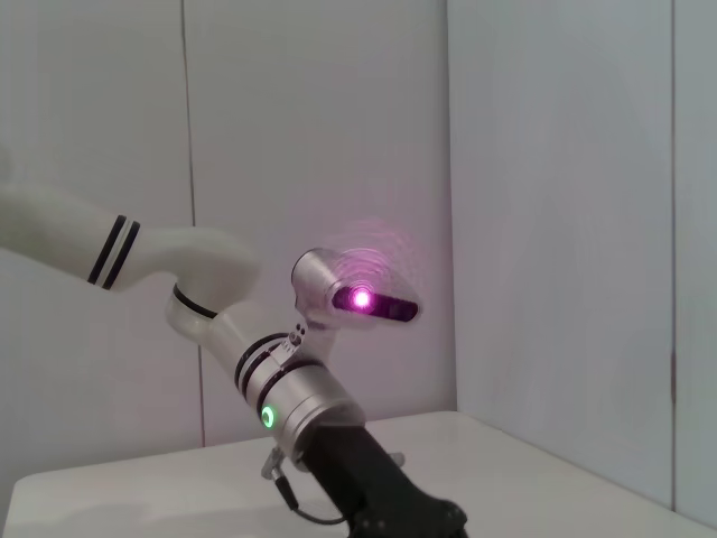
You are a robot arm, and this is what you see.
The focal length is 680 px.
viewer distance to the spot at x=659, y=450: 68 centimeters
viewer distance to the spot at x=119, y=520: 68 centimeters
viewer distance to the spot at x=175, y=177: 86 centimeters
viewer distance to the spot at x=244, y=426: 93 centimeters
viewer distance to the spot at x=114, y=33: 82 centimeters
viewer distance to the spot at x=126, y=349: 86 centimeters
